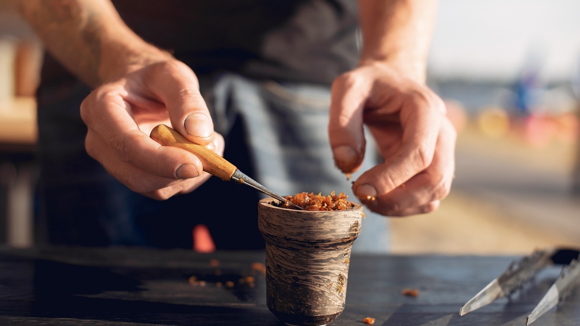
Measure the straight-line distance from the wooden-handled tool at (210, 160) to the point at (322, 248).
Around 0.096 m

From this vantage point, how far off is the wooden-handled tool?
Around 0.419 m

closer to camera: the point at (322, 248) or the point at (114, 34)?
The point at (322, 248)

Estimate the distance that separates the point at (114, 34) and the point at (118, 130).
Around 0.130 m

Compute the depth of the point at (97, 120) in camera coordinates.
Around 0.437 m

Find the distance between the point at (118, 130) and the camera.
Around 0.424 m

